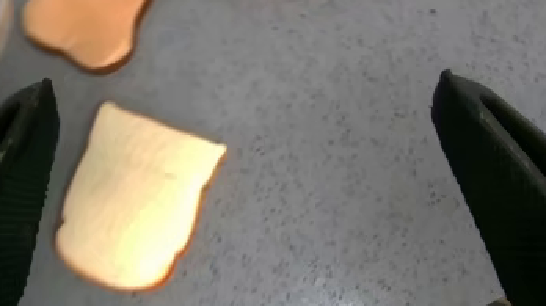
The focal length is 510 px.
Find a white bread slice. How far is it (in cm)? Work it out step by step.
Position in the image: (146, 165)
Edges: (102, 285), (164, 125)
Span in the image = √((164 - 102)² + (285 - 125)²) = 172 px
Real span ≈ 13.0 cm
Depth = focal length · real span / span in the image = 510 · 13.0 / 172 = 38.5 cm
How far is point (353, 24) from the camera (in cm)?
46.4
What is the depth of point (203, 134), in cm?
43.0
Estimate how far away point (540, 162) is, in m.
0.09
